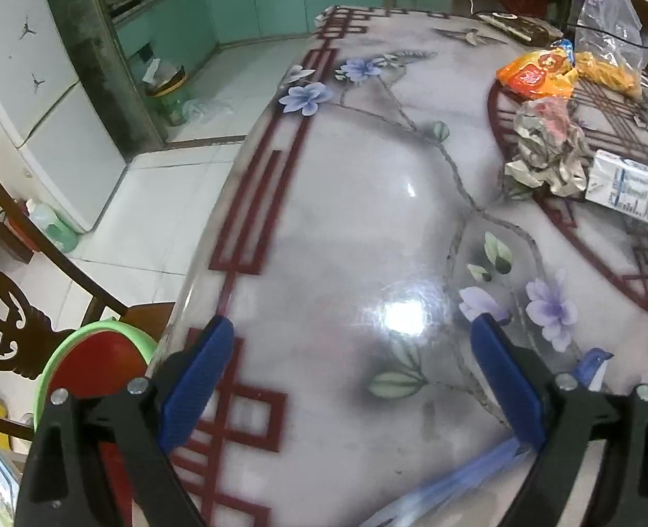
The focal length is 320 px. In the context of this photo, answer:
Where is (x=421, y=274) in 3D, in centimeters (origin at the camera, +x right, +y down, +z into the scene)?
(6.2, 0.8, 19.8)

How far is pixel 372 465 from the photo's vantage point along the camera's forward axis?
0.15 meters

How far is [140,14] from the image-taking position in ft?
3.95

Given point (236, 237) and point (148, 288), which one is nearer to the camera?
point (236, 237)

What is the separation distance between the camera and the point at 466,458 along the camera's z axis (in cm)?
13.9

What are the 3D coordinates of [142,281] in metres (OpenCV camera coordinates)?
(-0.740, 0.091, 1.143)

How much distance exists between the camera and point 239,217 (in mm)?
239

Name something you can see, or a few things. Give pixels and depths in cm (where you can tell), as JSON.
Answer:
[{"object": "white refrigerator", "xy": [20, 77]}, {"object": "orange snack packet", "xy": [537, 74], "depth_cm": 25.3}]

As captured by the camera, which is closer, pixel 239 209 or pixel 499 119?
pixel 239 209

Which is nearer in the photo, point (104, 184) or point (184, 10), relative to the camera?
point (104, 184)

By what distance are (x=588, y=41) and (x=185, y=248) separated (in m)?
1.37

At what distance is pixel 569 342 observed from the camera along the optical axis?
0.16 metres

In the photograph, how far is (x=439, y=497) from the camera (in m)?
0.13

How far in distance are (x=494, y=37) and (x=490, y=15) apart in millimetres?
80

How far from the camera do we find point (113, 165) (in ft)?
4.62

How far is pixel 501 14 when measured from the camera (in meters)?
0.40

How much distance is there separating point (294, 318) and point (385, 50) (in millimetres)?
386

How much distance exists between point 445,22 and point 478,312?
1.803 ft
